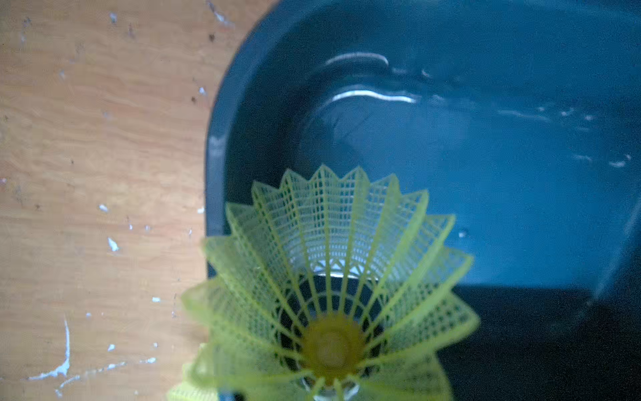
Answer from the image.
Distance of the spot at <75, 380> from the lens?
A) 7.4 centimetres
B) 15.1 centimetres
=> B)
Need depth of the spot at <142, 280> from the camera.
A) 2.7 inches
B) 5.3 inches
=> B)
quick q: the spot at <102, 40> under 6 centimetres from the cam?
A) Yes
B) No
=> B)
